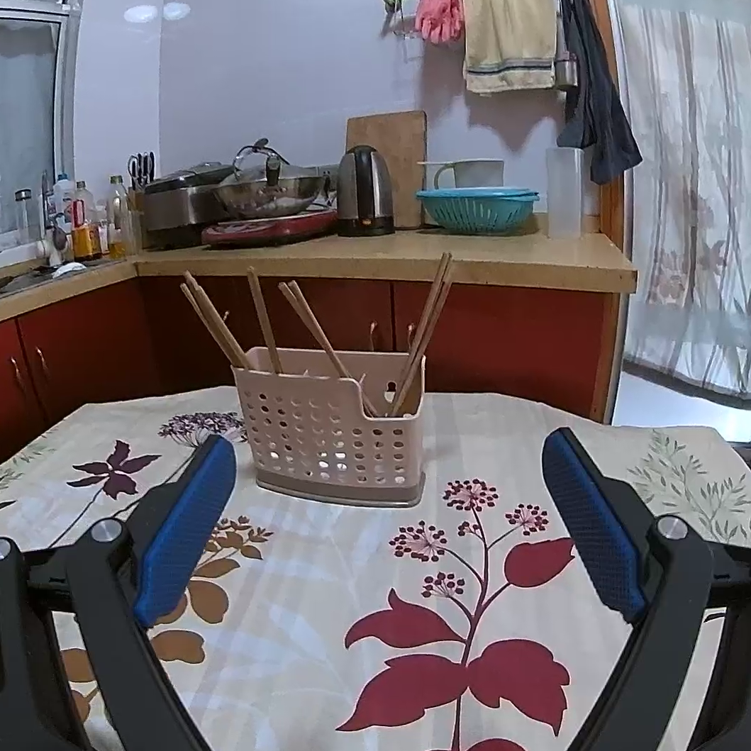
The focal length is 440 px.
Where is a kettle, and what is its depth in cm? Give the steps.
Location: (365, 205)
Edge pixels: (337, 190), (391, 190)
Span in pixels = 391 - 337 = 54 px
Physical span ≈ 13.6 cm
Distance from the camera = focal length · physical span / span in pixels = 440 · 13.6 / 54 = 110.8 cm
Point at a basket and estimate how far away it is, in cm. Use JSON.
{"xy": [313, 442], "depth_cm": 40.3}
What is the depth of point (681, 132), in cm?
104.4
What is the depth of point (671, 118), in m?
1.047
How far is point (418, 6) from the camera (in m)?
0.965
